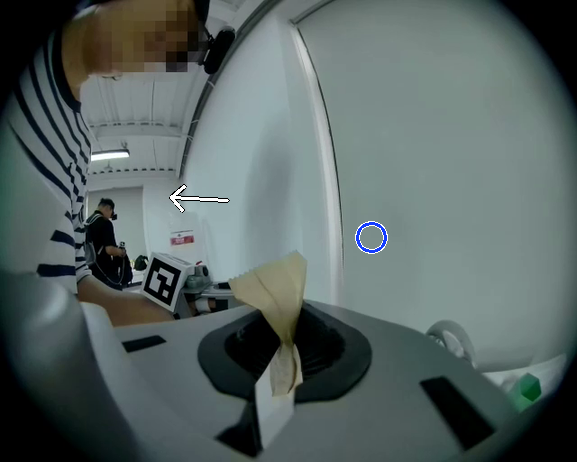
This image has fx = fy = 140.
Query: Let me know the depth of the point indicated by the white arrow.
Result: About 2.760m
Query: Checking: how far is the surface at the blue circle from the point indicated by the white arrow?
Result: About 4.107m
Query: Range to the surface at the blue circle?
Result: About 0.332m
